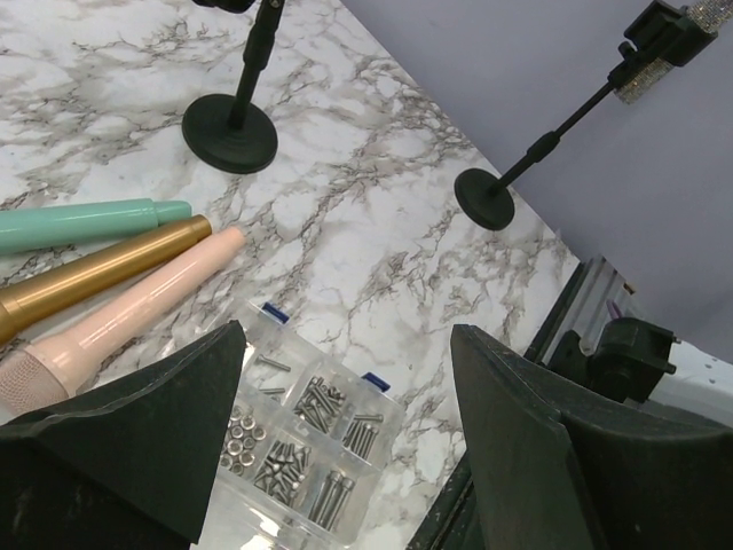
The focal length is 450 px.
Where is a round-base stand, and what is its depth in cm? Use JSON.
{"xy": [245, 149], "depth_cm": 51.6}
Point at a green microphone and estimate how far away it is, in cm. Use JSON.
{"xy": [57, 226], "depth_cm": 37.1}
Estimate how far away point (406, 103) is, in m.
0.733
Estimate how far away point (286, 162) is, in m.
0.556
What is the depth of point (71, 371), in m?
0.319
